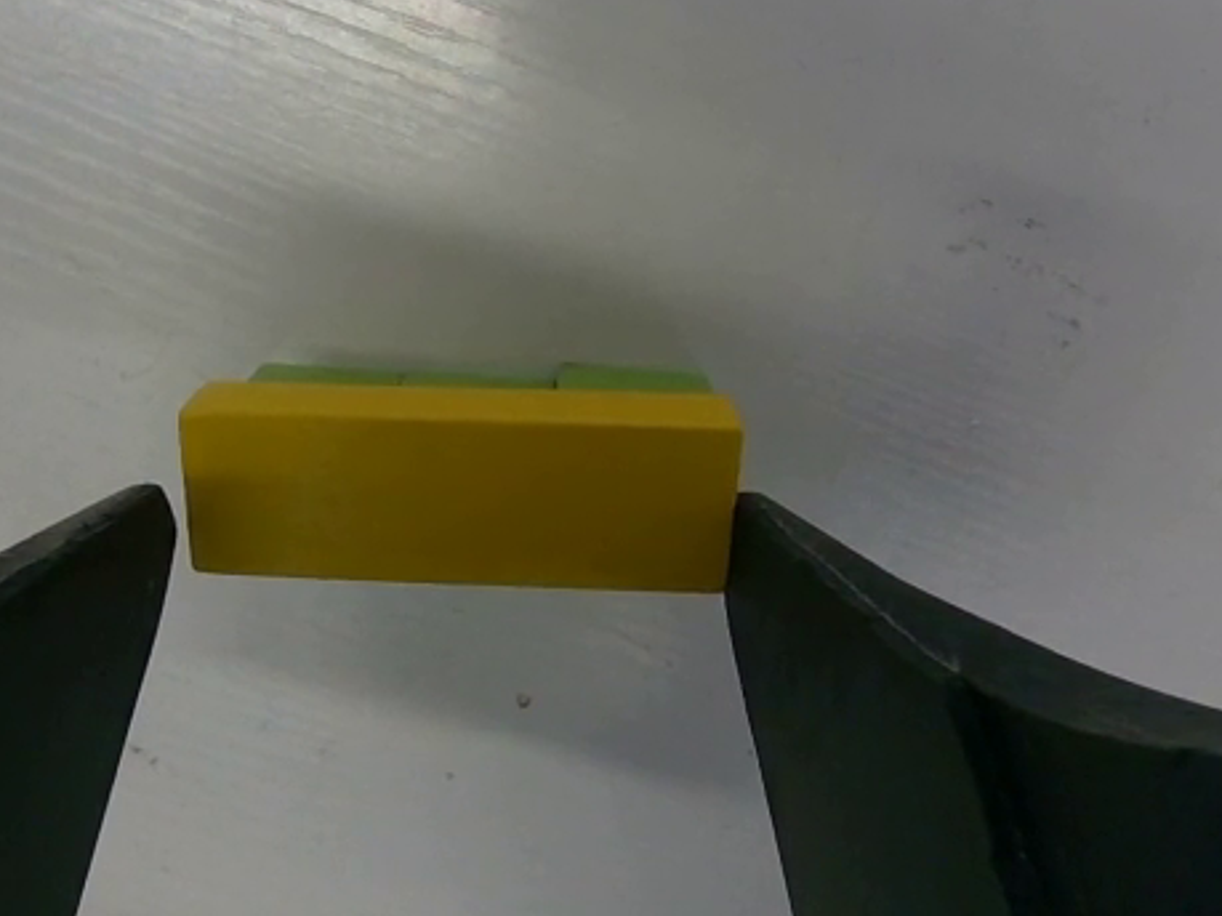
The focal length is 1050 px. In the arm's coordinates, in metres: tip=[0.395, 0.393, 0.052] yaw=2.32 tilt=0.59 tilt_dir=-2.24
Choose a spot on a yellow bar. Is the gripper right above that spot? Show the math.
Yellow bar: pixel (459, 483)
Going straight down, the gripper lands at: (440, 515)
Gap right in the picture ≈ 0.004 m
Gap up in the picture ≈ 0.007 m
Picture right, in the arm's axes = (cos(yaw), sin(yaw)) = (cos(2.32), sin(2.32)) = (-0.681, 0.732)
Picture up, in the arm's axes = (-sin(yaw), cos(yaw)) = (-0.732, -0.681)
Move = gap right * picture right + gap up * picture up = 0.004 * (-0.681, 0.732) + 0.007 * (-0.732, -0.681) = (-0.008, -0.002) m
Target = tip + move = (0.395, 0.393) + (-0.008, -0.002) = (0.387, 0.391) m
Distance to move = sqrt((-0.008)^2 + (-0.002)^2) = 0.008 m
Lined up (within 0.02 m)? 0.008 < 0.02, so yes
